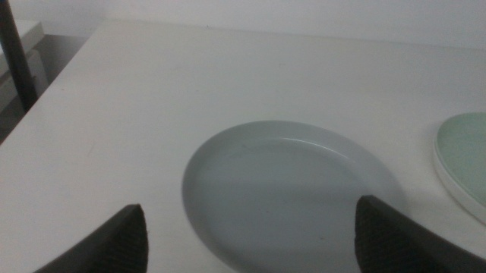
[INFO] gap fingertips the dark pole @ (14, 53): 0.376m
